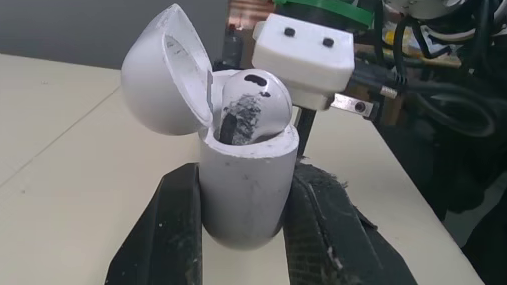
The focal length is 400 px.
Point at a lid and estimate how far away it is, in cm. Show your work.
Pixel: (165, 78)
Edge pixels: (143, 31), (193, 132)
Size in pixels = sqrt((193 - 143)^2 + (132 - 31)^2) = 113 px
True size: about 2.1 cm
Distance from the camera = focal length * true size / size in pixels = 400 * 2.1 / 113 = 7.4 cm
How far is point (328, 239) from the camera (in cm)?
6.5
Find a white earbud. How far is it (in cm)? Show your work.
Pixel: (256, 100)
Edge pixels: (222, 107), (291, 107)
Size in pixels = 291 - 222 = 69 px
True size: about 1.4 cm
Distance from the camera = focal length * true size / size in pixels = 400 * 1.4 / 69 = 8.1 cm
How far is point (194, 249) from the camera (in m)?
0.064
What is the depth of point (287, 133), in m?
0.078
